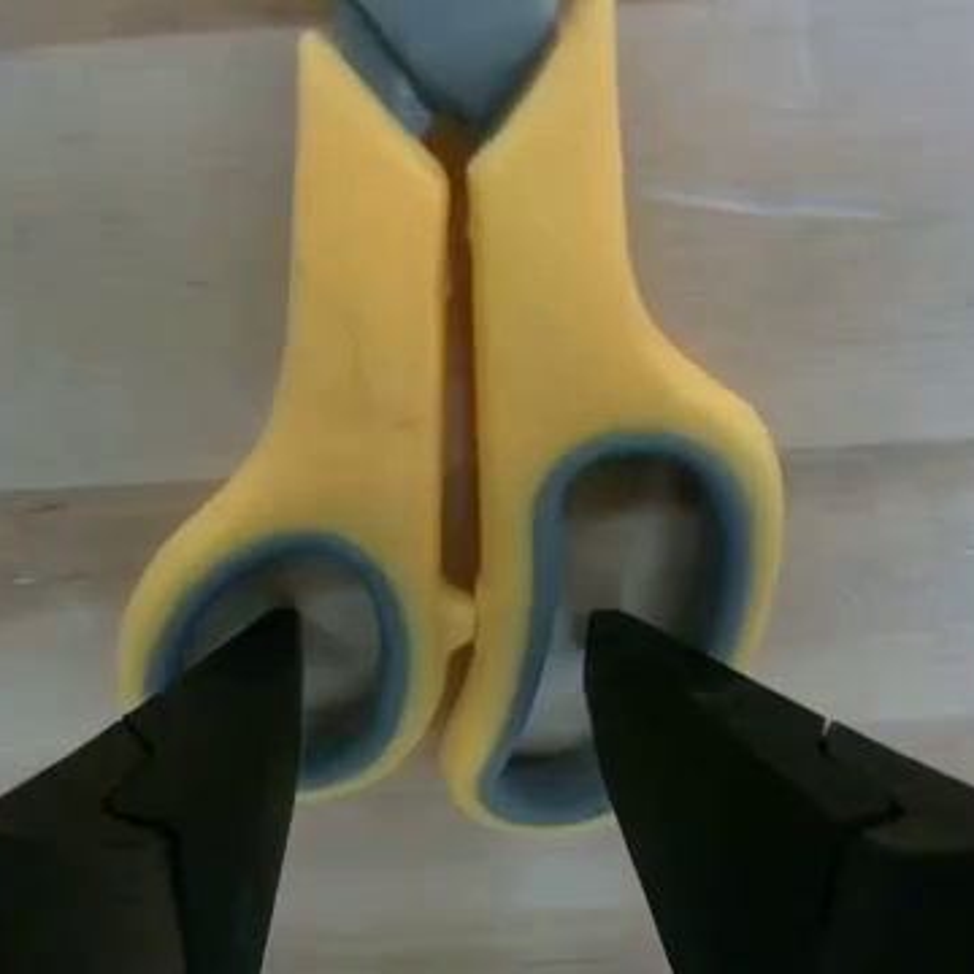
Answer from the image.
Question: Find the offset of the yellow-handled scissors at <377, 407> from the fingertip point, expressed in the gripper frame.
Answer: 0.9 cm to the left, 3.6 cm up, 2.0 cm back

